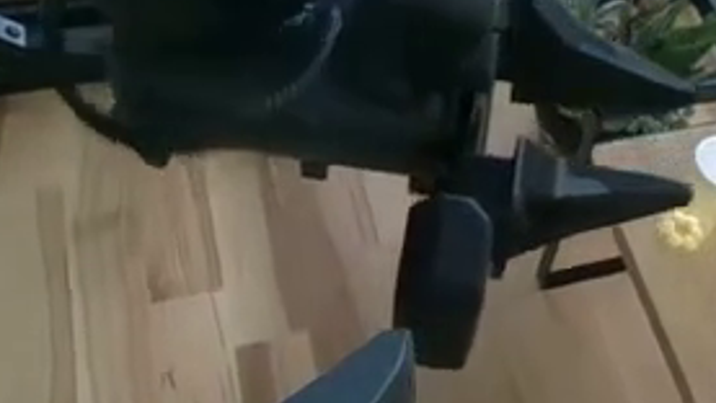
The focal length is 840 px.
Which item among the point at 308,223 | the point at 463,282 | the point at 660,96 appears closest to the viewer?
the point at 463,282

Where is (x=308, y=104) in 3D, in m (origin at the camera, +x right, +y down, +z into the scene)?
(-0.015, -0.033, 0.291)

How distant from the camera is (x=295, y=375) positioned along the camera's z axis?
0.504 metres

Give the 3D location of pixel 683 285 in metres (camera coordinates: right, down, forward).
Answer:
(0.151, 0.039, 0.369)

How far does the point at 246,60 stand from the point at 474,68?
75mm

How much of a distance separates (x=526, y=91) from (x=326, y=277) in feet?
0.799

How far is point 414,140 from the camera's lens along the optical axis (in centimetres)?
29.7

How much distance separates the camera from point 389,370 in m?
0.090

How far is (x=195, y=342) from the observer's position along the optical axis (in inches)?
20.36

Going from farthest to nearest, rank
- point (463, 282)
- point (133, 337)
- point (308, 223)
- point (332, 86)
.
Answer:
point (308, 223) → point (133, 337) → point (332, 86) → point (463, 282)

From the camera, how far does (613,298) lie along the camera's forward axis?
525 millimetres

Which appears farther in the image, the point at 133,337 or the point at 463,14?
the point at 133,337

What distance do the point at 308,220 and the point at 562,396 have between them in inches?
7.79

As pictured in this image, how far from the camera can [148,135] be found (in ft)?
1.038

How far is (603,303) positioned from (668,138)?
15.0 centimetres

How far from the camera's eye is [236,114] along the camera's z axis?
11.66 inches

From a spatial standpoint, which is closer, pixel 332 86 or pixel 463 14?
pixel 463 14

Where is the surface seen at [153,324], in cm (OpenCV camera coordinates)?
(-11.8, 7.3, 52.5)

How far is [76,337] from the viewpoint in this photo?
521mm

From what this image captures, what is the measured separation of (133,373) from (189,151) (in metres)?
0.229

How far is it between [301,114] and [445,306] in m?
0.084

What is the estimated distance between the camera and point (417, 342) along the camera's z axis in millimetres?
265
